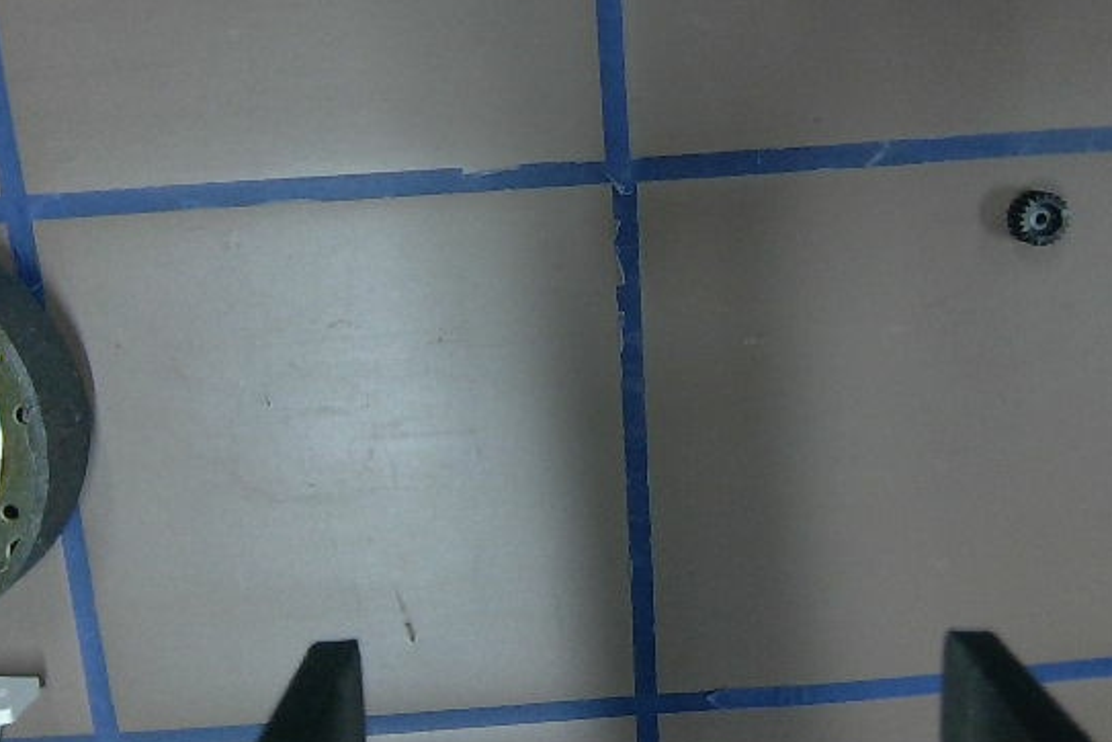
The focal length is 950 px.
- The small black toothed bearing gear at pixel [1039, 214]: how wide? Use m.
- 0.024 meters
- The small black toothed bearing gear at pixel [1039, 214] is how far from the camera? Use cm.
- 38.5 centimeters
